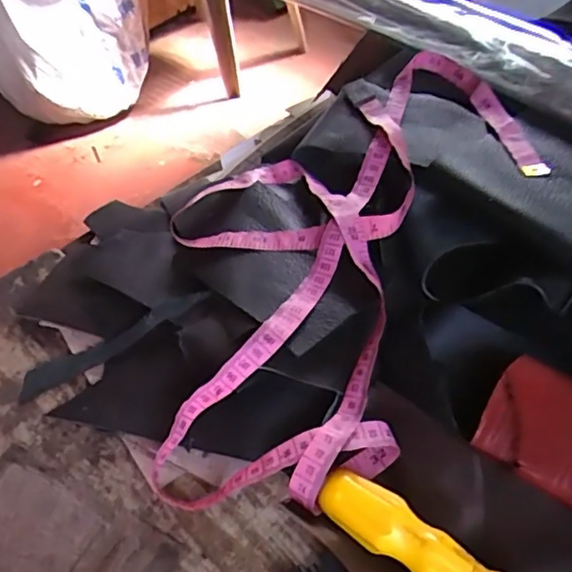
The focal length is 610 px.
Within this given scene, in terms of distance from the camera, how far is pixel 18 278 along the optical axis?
449 millimetres

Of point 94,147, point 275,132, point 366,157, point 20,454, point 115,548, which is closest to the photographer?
point 115,548

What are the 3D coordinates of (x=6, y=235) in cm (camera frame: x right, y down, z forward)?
(-86.6, -15.5, 188.1)

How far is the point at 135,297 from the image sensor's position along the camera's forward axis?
1.321ft

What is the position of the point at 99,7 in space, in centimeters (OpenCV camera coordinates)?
(-66.0, -98.5, 215.2)

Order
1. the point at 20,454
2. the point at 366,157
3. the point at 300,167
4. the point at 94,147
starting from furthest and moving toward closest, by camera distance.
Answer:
the point at 94,147 > the point at 300,167 > the point at 366,157 > the point at 20,454

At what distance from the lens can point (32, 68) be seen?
6.532 feet

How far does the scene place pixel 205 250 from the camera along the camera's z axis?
0.406m

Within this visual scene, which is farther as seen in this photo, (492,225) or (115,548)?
(492,225)

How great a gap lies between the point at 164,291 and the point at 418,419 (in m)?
0.180

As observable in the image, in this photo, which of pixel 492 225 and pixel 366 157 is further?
pixel 366 157

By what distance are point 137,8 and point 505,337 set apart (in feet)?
7.225

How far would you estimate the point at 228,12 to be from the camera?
213.5 cm

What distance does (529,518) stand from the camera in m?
0.296

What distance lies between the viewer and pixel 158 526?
32.0 centimetres

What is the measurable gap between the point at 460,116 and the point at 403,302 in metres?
0.163

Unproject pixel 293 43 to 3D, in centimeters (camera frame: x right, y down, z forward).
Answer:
(3.3, -104.8, 262.3)

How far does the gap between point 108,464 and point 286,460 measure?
10.7cm

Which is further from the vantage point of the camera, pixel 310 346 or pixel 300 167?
pixel 300 167

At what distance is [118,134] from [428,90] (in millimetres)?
1866

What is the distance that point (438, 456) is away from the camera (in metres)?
0.322

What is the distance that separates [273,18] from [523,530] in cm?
269.0

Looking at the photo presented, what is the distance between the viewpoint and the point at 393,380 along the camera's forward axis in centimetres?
34.9
